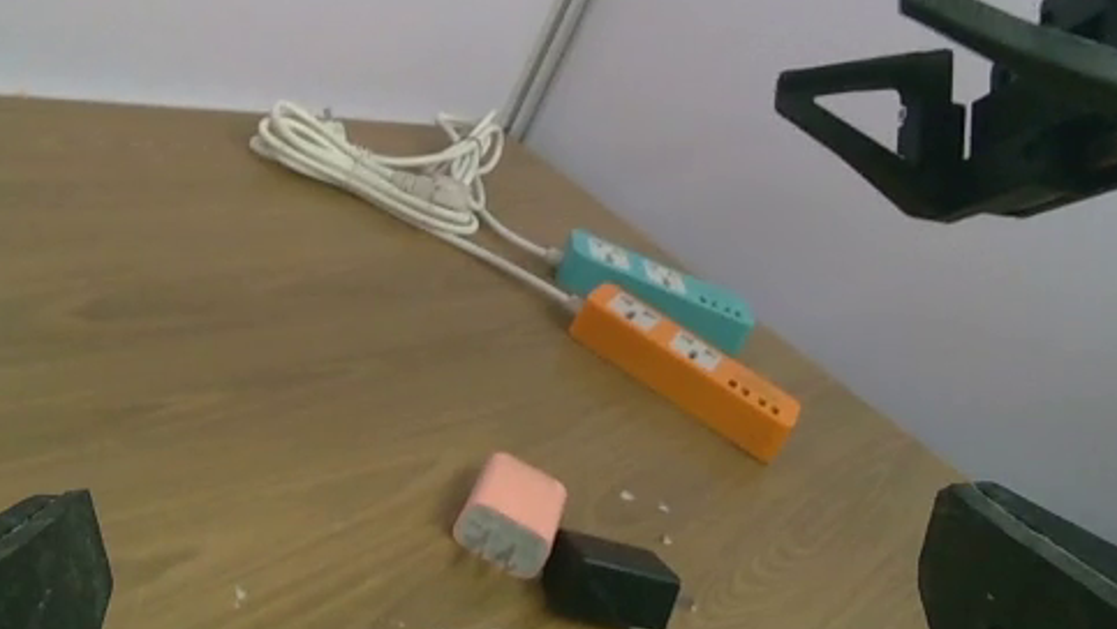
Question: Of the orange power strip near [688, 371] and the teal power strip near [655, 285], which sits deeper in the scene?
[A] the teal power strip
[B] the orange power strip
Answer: A

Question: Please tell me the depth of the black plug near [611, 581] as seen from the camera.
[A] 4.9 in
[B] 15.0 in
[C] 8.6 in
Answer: B

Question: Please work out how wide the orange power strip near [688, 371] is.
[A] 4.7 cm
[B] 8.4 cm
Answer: A

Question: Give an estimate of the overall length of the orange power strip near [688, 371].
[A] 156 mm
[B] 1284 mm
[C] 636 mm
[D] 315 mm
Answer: A

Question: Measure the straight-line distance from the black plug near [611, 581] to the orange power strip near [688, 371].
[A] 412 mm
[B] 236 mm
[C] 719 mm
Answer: B

